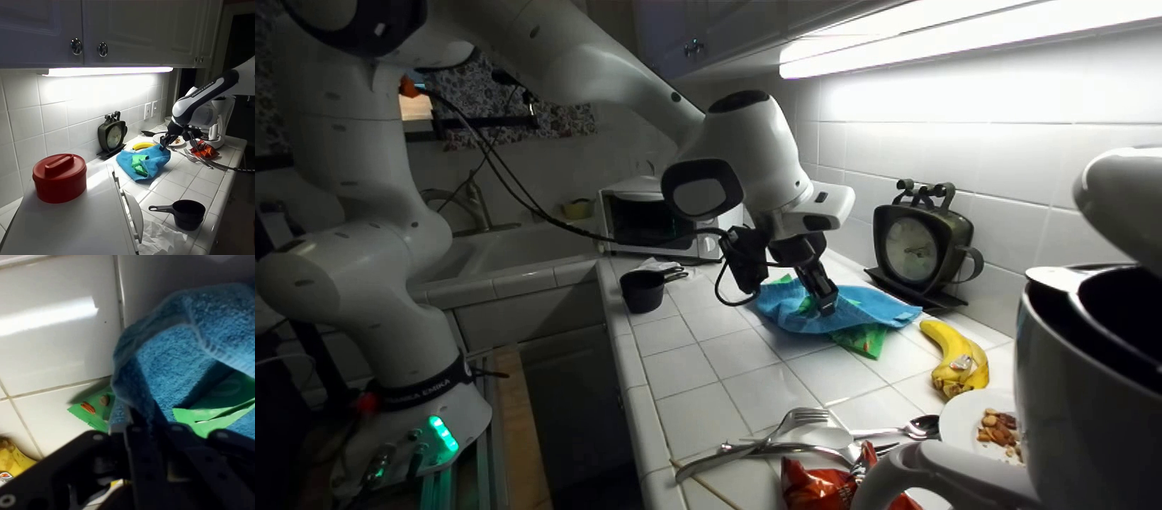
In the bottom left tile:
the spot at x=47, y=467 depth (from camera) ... 97 mm
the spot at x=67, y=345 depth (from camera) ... 217 mm
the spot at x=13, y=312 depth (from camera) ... 187 mm
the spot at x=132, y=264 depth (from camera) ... 184 mm
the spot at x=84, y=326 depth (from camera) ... 209 mm
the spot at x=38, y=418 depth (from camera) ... 270 mm
